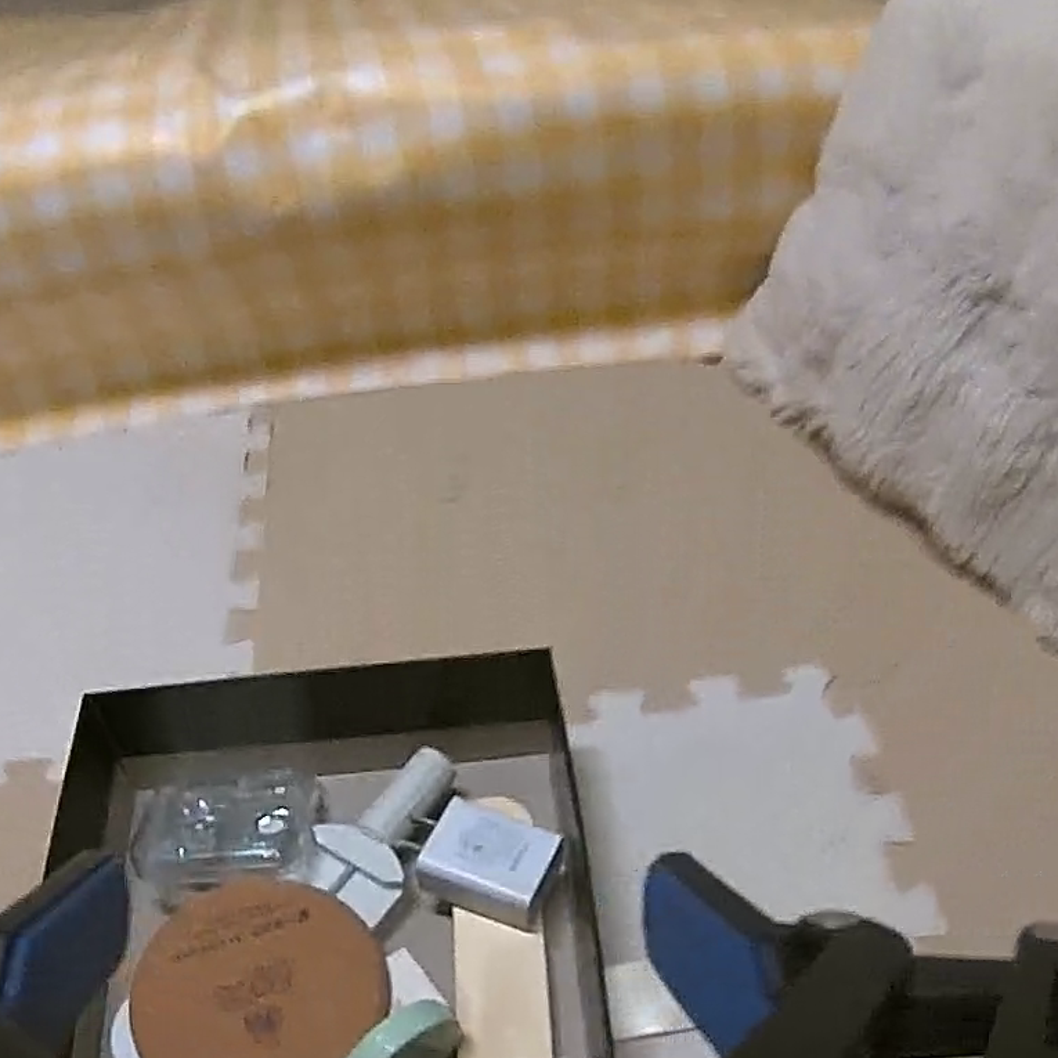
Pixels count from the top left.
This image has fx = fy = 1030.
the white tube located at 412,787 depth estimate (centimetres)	41.4
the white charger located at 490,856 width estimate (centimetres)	5.1
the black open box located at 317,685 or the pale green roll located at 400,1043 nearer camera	pale green roll
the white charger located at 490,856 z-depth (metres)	0.374
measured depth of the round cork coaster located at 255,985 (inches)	14.0
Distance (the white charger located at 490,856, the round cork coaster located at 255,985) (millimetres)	99
